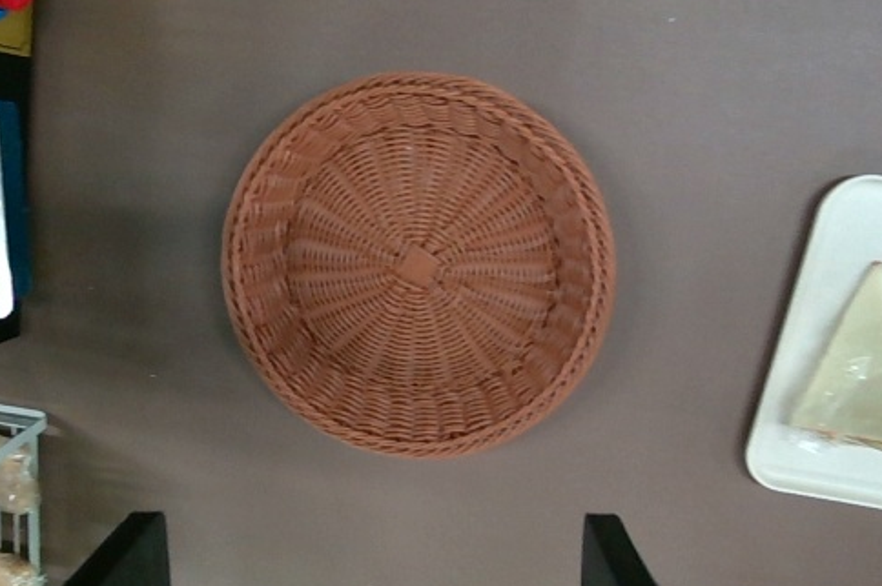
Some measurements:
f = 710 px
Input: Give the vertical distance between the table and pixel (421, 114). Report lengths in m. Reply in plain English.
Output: It's 0.031 m up.
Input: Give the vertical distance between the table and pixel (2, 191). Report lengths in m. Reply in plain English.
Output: It's 0.101 m up.
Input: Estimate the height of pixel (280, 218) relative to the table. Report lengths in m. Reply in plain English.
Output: It's 0.024 m up.
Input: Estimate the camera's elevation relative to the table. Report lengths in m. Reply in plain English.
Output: It's 0.566 m up.
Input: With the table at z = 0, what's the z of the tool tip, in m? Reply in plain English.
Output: I'd estimate 0.422 m.
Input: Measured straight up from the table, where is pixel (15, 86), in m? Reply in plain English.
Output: Its height is 0.028 m.
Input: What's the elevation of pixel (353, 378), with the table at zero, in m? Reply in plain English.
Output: Its height is 0.019 m.
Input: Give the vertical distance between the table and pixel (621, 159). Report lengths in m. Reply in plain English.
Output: Its height is 0.000 m.
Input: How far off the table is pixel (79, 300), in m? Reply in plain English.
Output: Its height is 0.000 m.
